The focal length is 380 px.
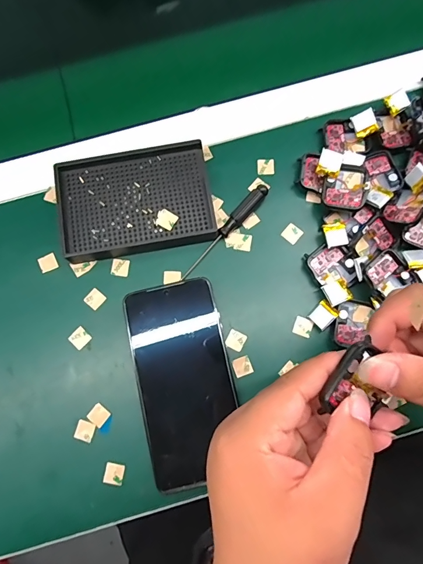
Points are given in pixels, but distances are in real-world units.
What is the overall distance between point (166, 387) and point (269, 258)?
144mm

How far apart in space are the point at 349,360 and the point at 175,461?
0.568 feet

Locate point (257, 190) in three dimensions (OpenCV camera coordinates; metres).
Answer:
(0.042, -0.084, 0.344)

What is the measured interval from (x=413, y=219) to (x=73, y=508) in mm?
370

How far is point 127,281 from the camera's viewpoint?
34.2cm

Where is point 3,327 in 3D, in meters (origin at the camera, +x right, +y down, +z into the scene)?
(-0.186, 0.041, 0.338)

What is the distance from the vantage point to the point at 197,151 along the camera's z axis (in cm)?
35.0

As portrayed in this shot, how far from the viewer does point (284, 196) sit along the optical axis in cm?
35.4

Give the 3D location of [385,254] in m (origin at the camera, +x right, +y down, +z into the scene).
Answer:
(0.146, -0.023, 0.317)

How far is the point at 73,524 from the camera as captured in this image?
0.984 ft

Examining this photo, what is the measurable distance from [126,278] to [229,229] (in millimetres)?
104

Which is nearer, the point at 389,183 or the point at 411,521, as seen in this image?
the point at 411,521

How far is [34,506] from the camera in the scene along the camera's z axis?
31.0 cm

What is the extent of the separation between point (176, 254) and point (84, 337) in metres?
0.110

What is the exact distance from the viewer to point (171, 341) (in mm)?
313

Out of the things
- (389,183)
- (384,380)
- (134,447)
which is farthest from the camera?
(389,183)

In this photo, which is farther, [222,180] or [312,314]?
[222,180]

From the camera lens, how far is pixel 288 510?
16.9 centimetres

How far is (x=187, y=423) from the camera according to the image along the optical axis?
0.304m

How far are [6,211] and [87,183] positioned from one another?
84 mm

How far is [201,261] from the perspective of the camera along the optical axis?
343 mm

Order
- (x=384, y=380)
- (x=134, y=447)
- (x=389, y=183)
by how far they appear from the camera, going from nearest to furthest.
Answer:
(x=384, y=380)
(x=134, y=447)
(x=389, y=183)
